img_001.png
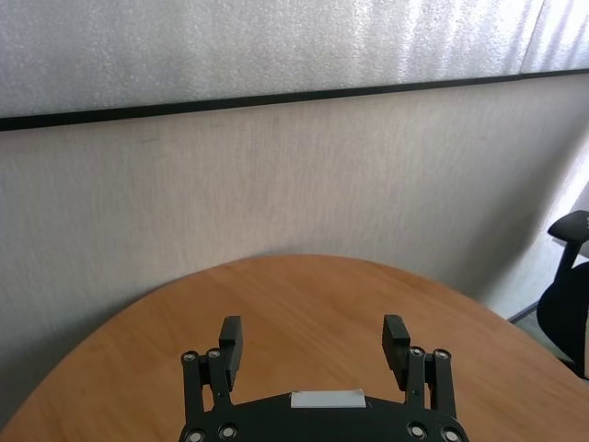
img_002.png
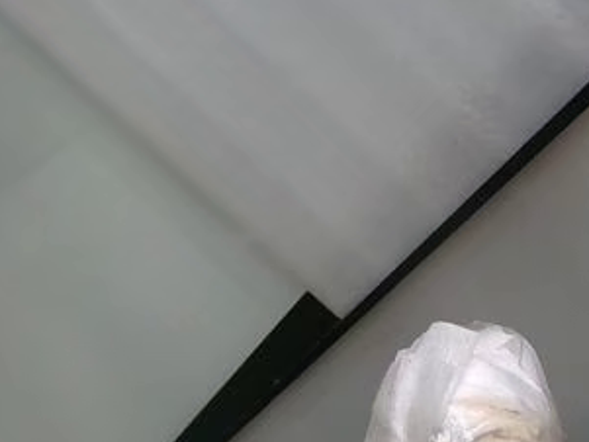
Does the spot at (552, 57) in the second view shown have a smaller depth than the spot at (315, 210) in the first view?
Yes
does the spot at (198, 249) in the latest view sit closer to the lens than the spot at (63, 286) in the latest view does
Yes
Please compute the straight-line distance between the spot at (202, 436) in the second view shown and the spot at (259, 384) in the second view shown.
About 23.7 centimeters
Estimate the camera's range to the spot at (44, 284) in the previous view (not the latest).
About 42.5 centimeters
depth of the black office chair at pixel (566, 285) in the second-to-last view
About 97.4 centimeters
